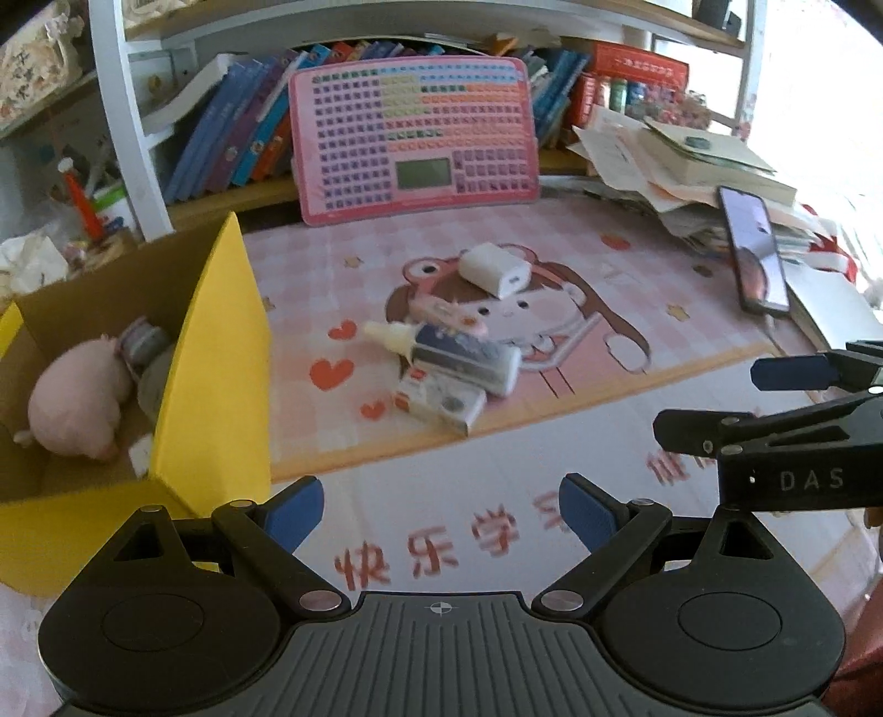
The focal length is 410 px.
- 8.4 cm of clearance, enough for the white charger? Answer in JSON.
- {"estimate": true}
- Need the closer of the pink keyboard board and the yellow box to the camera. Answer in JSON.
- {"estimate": "yellow box"}
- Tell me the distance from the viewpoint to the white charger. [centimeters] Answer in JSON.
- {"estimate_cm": 35.0}
